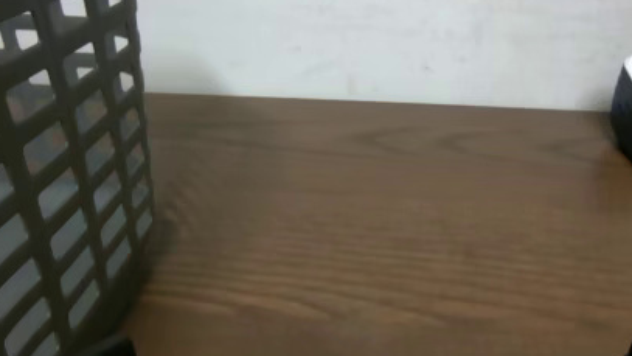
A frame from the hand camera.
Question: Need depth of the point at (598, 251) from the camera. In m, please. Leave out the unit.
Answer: 0.359

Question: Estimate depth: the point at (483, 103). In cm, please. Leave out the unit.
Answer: 58.6

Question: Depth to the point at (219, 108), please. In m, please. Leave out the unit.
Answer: 0.611

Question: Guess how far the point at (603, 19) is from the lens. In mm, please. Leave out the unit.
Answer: 511

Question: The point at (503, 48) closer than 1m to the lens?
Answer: Yes

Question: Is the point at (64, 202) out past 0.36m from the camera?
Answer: No

